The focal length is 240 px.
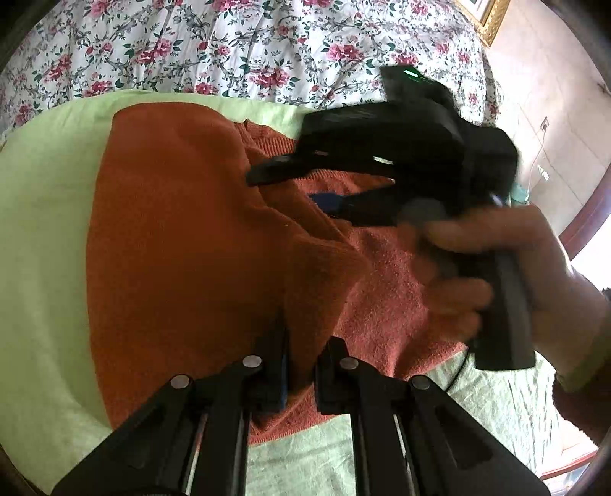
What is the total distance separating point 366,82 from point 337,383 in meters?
0.410

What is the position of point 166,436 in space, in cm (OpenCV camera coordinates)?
(-3.3, 4.4, 3.9)

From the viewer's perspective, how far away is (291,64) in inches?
10.03

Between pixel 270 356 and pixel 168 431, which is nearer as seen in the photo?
pixel 168 431

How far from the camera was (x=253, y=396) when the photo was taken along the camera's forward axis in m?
0.064

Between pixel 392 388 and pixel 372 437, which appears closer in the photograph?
pixel 372 437

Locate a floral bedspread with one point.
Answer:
[228, 45]

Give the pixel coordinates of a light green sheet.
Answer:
(41, 228)

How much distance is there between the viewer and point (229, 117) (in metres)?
0.258

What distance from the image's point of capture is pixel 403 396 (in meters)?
0.061

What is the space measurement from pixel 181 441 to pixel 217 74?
367 millimetres

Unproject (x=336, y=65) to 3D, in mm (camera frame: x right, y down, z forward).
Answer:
(54, -288, 267)

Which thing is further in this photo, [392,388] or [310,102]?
[310,102]

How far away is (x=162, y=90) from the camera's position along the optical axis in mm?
227

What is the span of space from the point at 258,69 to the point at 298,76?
0.200ft

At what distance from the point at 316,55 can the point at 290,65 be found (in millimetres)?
41

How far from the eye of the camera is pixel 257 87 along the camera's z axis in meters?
0.279

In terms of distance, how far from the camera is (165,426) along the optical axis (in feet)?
0.136

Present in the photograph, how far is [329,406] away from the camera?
6.3 cm

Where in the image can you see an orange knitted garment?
[183, 248]
